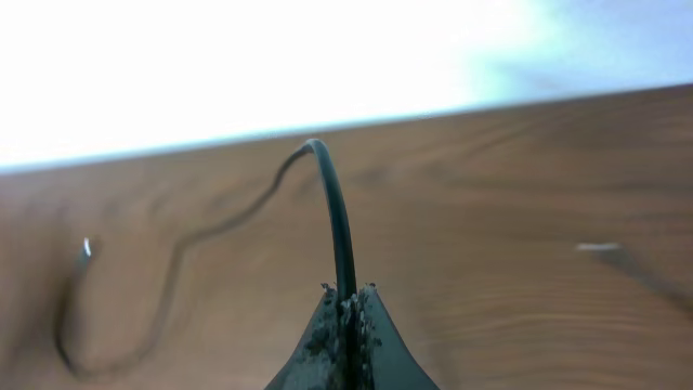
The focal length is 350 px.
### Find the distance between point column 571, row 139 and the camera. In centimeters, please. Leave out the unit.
37.8

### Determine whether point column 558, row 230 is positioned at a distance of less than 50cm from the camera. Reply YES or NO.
YES

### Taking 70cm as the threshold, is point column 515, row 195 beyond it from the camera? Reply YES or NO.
NO

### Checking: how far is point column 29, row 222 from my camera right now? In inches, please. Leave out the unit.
23.8

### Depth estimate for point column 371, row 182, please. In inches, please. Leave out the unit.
17.1

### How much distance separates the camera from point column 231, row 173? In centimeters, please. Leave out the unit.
50.7

